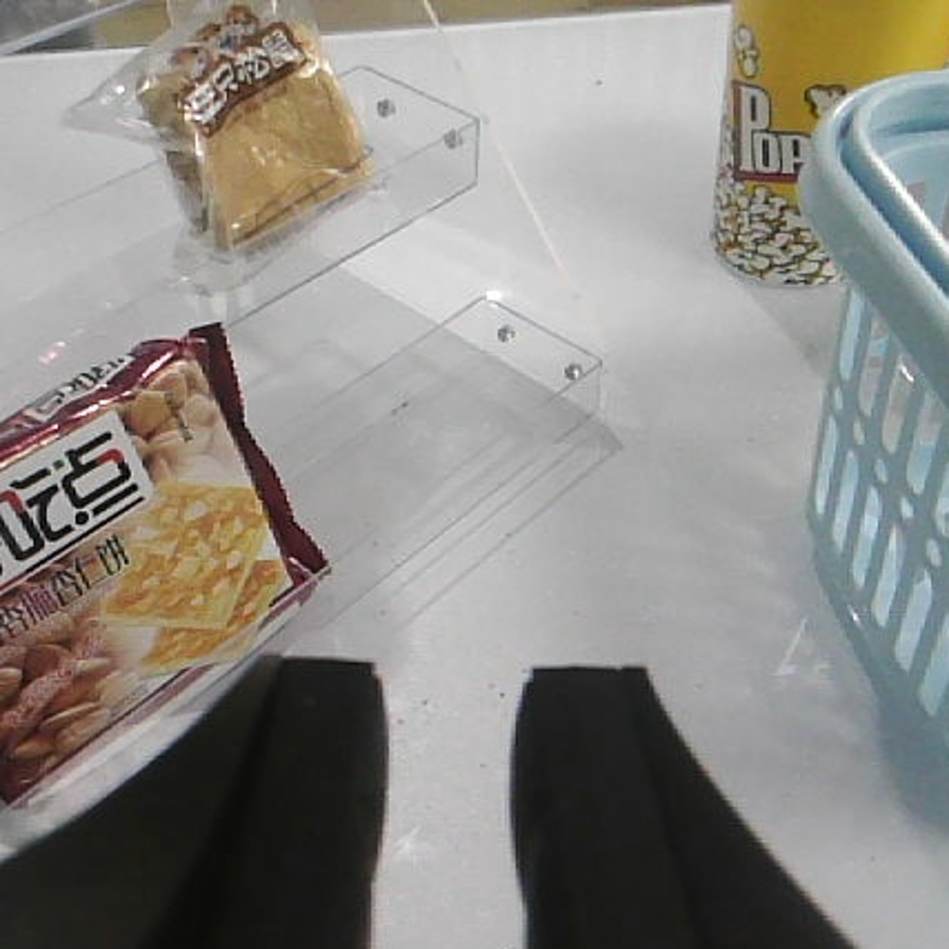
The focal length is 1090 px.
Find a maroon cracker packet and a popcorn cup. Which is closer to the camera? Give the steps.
Maroon cracker packet: pixel (110, 545), depth ≈ 36.9 cm
Popcorn cup: pixel (801, 54), depth ≈ 50.8 cm
Comparison: 36.9 < 50.8
Closer to the camera: maroon cracker packet
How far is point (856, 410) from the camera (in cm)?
39.1
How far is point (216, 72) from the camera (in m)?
0.404
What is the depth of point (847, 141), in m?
0.345
